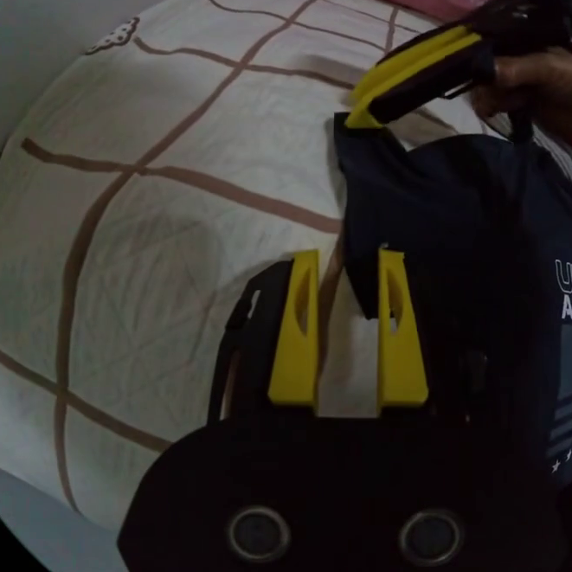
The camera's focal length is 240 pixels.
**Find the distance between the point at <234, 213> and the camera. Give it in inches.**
7.4 inches

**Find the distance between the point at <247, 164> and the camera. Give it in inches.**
7.8 inches

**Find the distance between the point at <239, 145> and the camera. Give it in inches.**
8.0 inches

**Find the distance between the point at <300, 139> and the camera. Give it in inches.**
8.2 inches

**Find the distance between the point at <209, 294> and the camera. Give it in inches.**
7.0 inches

